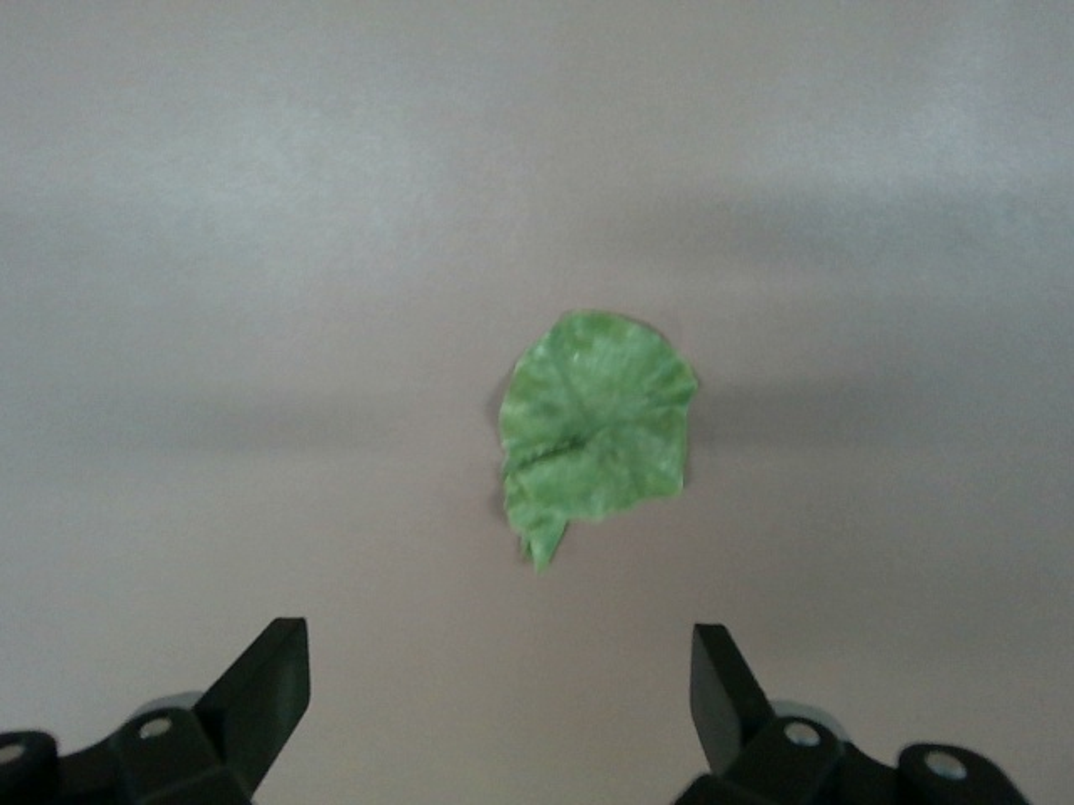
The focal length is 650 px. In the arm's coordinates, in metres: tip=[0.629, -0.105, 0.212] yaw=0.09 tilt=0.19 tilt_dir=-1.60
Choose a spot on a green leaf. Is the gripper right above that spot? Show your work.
Green leaf: at (598, 394)
Going straight down, the gripper lands at: (529, 429)
Error right in the image ≈ 0.036 m
Error up in the image ≈ 0.019 m
Image right, in the arm's axes = (cos(yaw), sin(yaw)) = (cos(0.09), sin(0.09)) = (0.996, 0.090)
Image up, in the arm's axes = (-sin(yaw), cos(yaw)) = (-0.090, 0.996)
Move = error right × image right + error up × image up = 0.036 × (0.996, 0.090) + 0.019 × (-0.090, 0.996) = (0.034, 0.022) m
Target = tip + move = (0.629, -0.105) + (0.034, 0.022) = (0.663, -0.083) m
Distance to move = √(0.034² + 0.022²) = 0.040 m
Lined up (within 0.02 m)? 0.040 ≥ 0.02, so no
